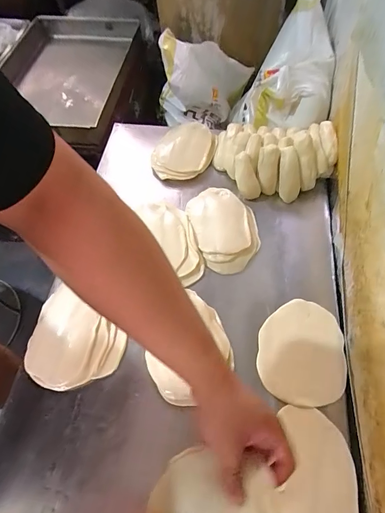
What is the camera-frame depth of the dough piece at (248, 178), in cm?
82.2
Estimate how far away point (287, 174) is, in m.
0.786
